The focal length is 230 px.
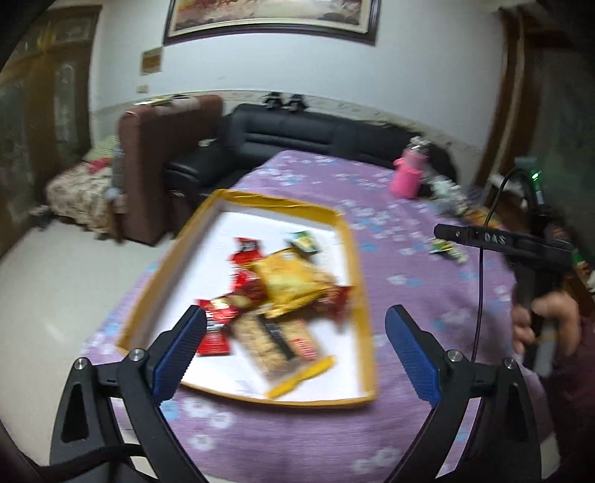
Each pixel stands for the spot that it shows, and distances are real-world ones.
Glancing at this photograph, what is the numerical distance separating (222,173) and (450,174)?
65.63 inches

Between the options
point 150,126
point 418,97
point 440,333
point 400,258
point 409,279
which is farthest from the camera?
point 418,97

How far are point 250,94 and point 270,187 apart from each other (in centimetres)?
157.2

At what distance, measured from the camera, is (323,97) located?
4.883ft

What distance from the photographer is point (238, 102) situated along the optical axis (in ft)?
5.244

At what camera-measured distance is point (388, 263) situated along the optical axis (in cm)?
36.2

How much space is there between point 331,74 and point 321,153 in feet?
2.230

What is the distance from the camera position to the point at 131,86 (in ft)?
4.907

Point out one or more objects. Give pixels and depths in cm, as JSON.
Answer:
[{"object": "brown armchair", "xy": [159, 156], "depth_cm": 110.8}, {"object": "biscuit pack", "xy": [279, 342], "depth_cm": 20.1}, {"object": "yellow cracker bag", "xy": [293, 282], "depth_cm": 23.1}, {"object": "black sofa", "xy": [315, 137], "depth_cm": 145.6}, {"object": "shallow yellow-rimmed white tray", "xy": [353, 252], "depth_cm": 31.8}]

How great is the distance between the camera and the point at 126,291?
3.384ft

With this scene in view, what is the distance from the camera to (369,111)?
149.1 cm

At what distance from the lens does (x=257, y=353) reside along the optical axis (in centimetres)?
18.9

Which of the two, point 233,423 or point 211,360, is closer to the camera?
point 233,423

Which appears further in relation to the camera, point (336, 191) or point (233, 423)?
point (336, 191)

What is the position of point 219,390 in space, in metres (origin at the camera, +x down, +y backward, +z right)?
(0.129, -0.165, -0.067)

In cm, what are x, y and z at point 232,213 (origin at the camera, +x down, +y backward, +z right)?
(-5.6, -39.1, -11.0)

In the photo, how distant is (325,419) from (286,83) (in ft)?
6.337

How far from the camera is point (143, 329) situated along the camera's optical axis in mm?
177
